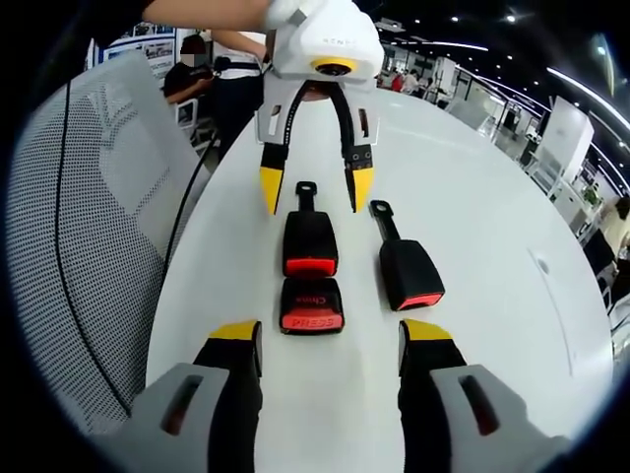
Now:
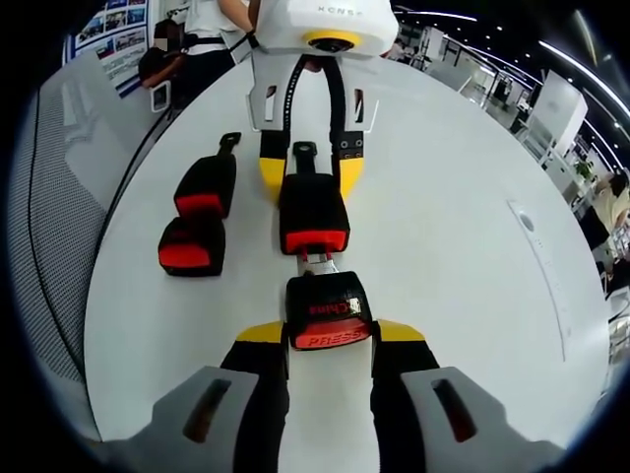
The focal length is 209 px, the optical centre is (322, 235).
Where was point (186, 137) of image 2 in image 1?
[254, 178]
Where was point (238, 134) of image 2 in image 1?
[316, 188]
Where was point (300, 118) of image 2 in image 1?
hidden
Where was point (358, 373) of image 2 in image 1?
hidden
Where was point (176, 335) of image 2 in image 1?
[302, 387]
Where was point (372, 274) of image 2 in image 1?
[445, 324]
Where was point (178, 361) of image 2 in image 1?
[306, 408]
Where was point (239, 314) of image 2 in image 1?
[361, 363]
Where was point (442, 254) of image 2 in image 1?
[485, 305]
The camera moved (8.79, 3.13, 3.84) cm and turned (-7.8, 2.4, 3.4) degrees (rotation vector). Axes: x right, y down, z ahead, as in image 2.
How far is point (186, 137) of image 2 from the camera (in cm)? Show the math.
Same point in image 1: (254, 178)
Lens distortion: too large to triangulate
Depth by eye: about 25.1 cm
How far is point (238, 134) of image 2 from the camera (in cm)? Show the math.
Same point in image 1: (316, 188)
Lens distortion: too large to triangulate
Depth by eye: about 24.4 cm
